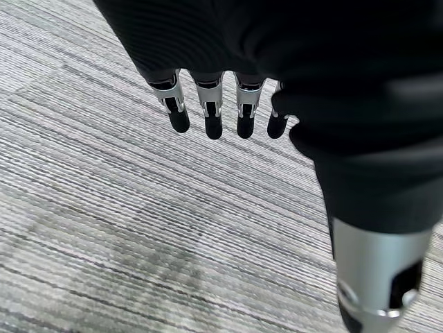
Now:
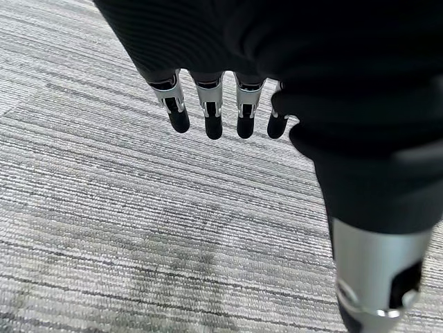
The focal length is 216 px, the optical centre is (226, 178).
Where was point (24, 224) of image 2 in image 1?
[21, 212]
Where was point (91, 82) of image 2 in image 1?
[108, 69]
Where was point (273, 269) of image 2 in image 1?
[262, 294]
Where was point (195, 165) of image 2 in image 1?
[199, 171]
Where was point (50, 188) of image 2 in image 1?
[51, 177]
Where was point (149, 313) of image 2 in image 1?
[132, 323]
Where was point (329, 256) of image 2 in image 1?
[320, 286]
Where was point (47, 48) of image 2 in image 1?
[68, 26]
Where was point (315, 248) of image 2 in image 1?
[308, 276]
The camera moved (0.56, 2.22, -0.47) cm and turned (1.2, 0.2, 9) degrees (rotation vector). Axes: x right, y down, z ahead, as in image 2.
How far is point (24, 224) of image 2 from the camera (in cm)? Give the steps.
Match in image 1: (21, 212)
Lens distortion: small
Corrected for the turn = (21, 212) rotated by (-1.2, -0.2, -9) degrees = (27, 249)
Parallax in y = 249 - 224 = 25 px
Pixels from centre = 249 - 178 = 71 px
Depth = (focal length × move down - pixels from centre × move ahead) / parallax = (216 × 2.22 - 71 × (-0.47)) / 25 = (479.52 - (-33.37)) / 25 = 512.89 / 25 = 20.5 cm
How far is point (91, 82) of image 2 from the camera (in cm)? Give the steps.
Match in image 1: (108, 69)
Lens distortion: small
Corrected for the turn = (108, 69) rotated by (-1.2, -0.2, -9) degrees = (93, 94)
Parallax in y = 94 - 82 = 12 px
Pixels from centre = 94 - 178 = -84 px
Depth = (focal length × move down - pixels from centre × move ahead) / parallax = (216 × 2.22 - (-84) × (-0.47)) / 12 = (479.52 - 39.48) / 12 = 440.04 / 12 = 36.7 cm
